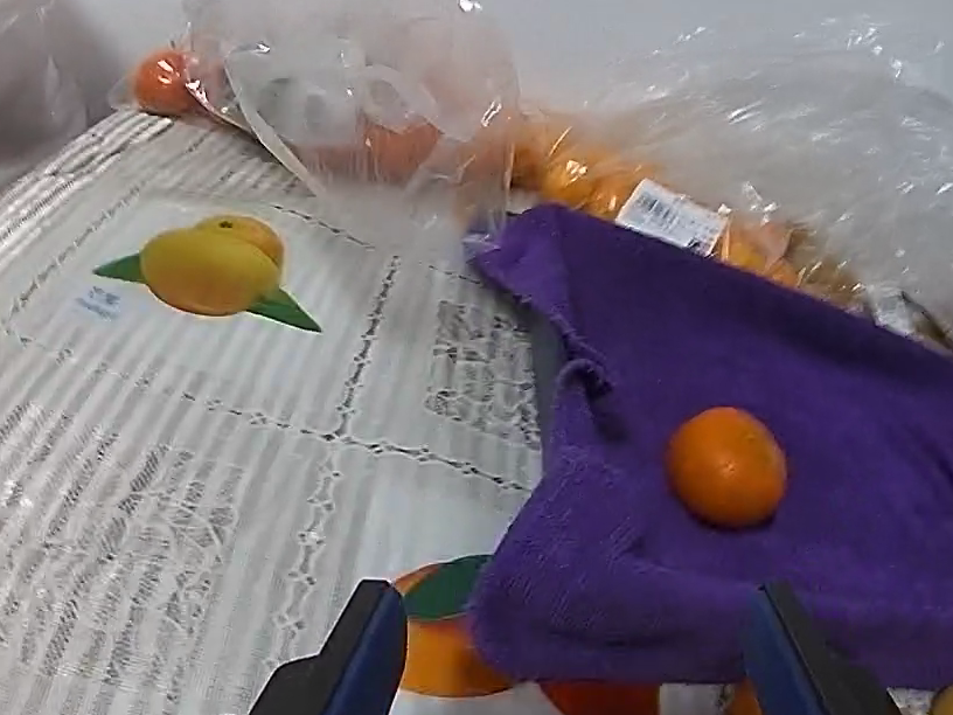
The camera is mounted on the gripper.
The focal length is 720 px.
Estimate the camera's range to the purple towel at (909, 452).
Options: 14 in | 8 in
14 in
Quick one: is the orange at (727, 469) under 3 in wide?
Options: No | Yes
Yes
